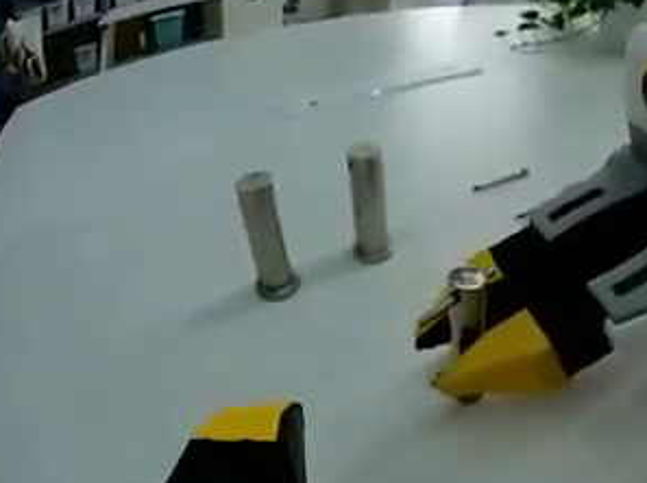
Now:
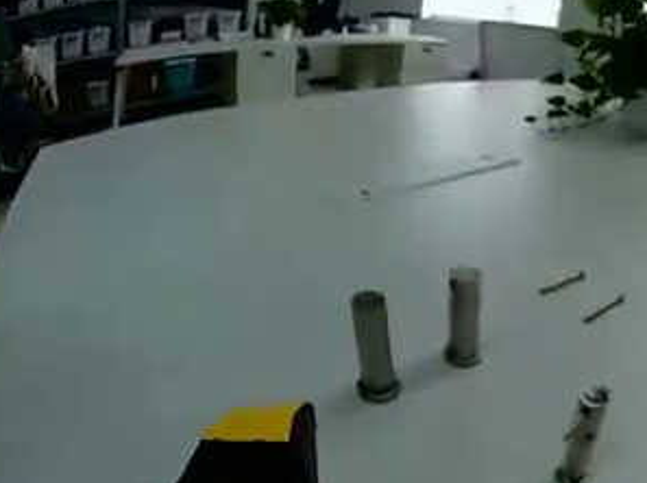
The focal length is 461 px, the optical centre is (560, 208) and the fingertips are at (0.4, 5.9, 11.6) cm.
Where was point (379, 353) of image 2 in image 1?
[273, 248]
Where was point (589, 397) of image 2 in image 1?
[462, 279]
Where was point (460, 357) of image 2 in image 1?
[367, 253]
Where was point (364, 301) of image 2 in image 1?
[250, 191]
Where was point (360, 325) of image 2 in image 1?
[250, 218]
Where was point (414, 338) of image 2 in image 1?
[327, 235]
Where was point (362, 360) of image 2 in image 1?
[255, 256]
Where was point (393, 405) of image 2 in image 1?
[288, 302]
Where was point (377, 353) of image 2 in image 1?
[271, 248]
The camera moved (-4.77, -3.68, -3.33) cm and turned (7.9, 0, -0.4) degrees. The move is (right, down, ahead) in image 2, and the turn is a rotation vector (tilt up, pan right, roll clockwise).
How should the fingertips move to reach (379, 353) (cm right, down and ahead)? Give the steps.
Same point in image 1: (273, 248)
Lens distortion: too large to triangulate
Estimated depth ≈ 22.4 cm
Right of the camera ≈ -9.6 cm
Down from the camera ≈ 7.7 cm
Offset = (right, down, depth) − fingertips = (-9.6, 7.7, 22.4) − (0.4, 5.9, 11.6) = (-10.0, 1.8, 10.8) cm
Between the fingers? no
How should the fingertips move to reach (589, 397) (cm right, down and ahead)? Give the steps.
Same point in image 1: (462, 279)
Lens distortion: small
Corrected for the turn = (462, 279) rotated by (-7.9, 0, 0.4) degrees = (458, 345)
Shift in x = 458 − 589 = -131 px
Pixels from centre = 458 − 560 = -102 px
Depth = (focal length × move right − pixels from centre × move ahead) / shift = (461 × (-4.77) − (-102) × (-3.33)) / (-131) = (-2198.97 − 339.66) / (-131) = -2538.63 / (-131) = 19.4 cm
Right of the camera ≈ 1.3 cm
Down from the camera ≈ 8.4 cm
Offset = (right, down, depth) − fingertips = (1.3, 8.4, 19.4) − (0.4, 5.9, 11.6) = (0.9, 2.5, 7.8) cm
Between the fingers? no
